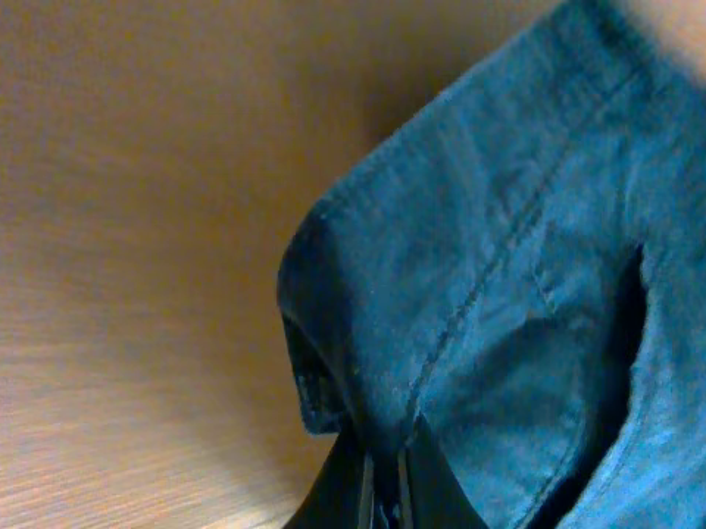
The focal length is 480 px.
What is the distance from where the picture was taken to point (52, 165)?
0.509ft

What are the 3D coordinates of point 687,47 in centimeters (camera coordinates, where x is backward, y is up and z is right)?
(-29.9, 14.5, 22.3)

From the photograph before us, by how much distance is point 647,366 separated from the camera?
31.6cm

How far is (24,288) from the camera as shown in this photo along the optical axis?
0.515 ft

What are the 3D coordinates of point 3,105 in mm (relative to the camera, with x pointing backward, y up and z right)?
(-148, 47, -102)

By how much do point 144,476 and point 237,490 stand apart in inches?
1.48

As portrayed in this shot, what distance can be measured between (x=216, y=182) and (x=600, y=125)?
213mm

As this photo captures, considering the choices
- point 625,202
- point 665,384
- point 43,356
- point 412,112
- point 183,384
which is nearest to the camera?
point 43,356

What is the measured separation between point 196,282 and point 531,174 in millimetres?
171

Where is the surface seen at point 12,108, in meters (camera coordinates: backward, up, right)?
(-0.149, 0.046, -0.100)

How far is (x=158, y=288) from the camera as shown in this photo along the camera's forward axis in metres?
0.175

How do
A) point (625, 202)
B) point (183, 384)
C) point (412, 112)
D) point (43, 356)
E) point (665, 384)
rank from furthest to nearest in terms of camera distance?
point (665, 384) > point (625, 202) > point (412, 112) > point (183, 384) > point (43, 356)

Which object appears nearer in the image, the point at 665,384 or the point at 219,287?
the point at 219,287

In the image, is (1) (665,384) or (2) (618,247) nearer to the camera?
(2) (618,247)

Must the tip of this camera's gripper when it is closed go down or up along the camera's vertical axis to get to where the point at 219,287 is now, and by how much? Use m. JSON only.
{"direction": "up", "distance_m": 0.025}

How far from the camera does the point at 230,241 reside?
0.184 meters

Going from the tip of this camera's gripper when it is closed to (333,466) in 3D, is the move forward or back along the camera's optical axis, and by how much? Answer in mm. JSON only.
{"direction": "back", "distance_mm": 24}

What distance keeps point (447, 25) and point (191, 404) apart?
194mm

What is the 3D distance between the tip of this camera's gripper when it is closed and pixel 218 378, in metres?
0.113

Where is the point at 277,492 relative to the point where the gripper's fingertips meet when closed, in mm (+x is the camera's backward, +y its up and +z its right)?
(-115, -66, -40)

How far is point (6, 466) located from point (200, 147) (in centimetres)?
12.2

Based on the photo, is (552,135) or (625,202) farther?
(625,202)

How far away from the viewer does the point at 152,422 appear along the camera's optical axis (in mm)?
181

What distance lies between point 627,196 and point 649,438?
17.9 cm

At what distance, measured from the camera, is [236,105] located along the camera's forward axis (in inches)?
6.97

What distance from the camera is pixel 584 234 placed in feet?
0.883

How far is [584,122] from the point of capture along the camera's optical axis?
25.4 cm
